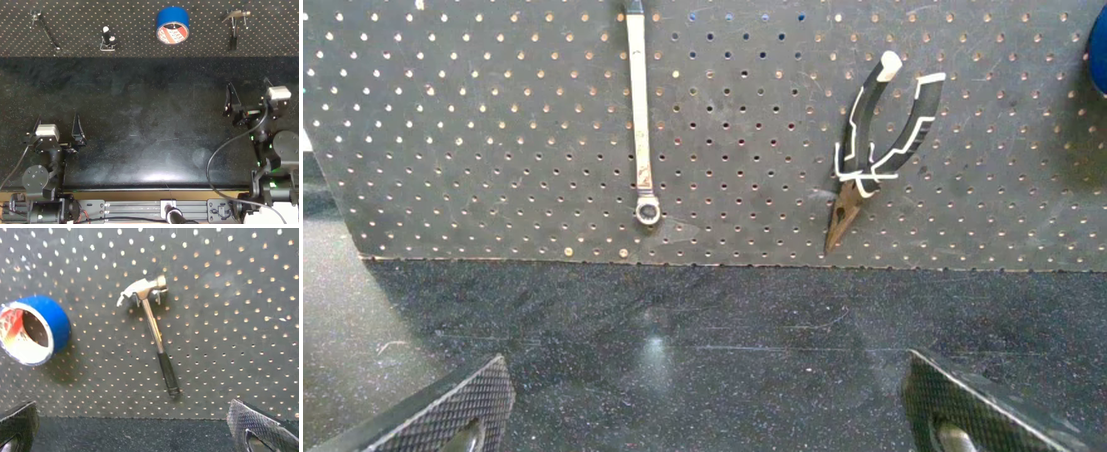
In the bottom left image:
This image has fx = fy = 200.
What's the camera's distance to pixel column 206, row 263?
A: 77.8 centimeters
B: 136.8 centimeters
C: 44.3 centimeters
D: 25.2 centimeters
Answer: D
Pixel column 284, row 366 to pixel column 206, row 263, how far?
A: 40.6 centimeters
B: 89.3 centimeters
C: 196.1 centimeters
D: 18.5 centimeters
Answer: D
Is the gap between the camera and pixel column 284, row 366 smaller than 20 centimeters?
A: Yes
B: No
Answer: B
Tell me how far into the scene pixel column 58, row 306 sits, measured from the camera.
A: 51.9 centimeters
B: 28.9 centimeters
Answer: B
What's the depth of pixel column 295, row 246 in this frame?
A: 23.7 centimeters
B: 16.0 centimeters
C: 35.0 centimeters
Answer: A
